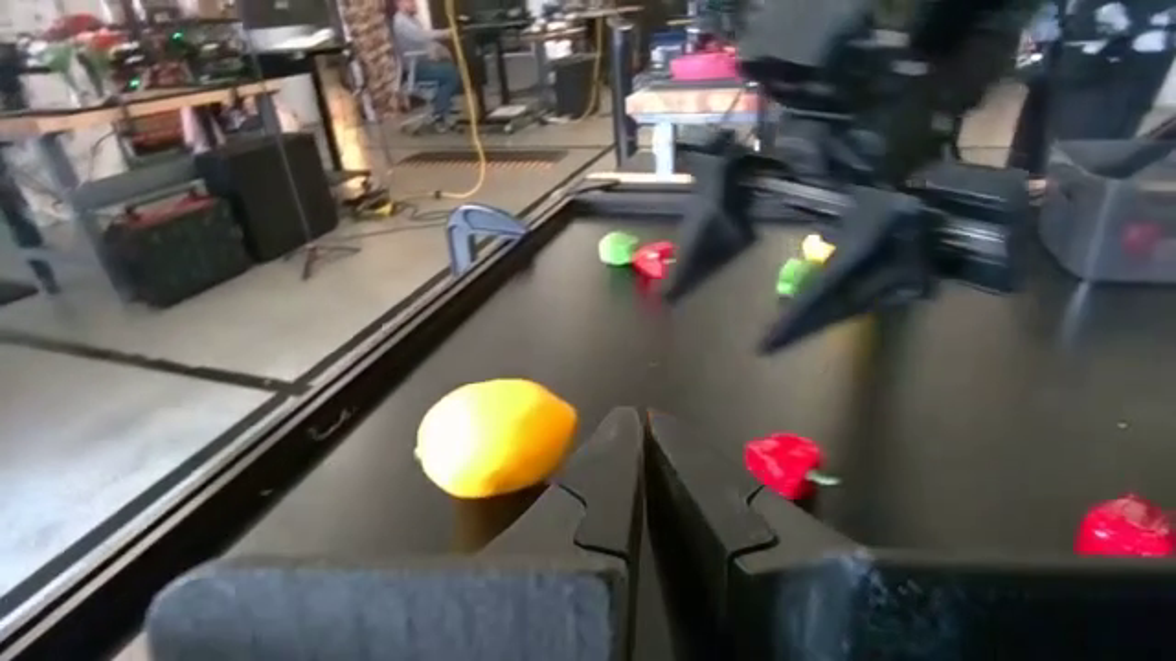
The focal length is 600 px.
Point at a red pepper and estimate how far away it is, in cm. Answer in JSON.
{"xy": [781, 458], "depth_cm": 28.9}
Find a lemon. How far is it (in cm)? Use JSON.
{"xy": [497, 430], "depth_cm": 28.6}
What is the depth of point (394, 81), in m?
4.568
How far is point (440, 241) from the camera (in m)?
3.212
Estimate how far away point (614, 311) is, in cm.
48.7
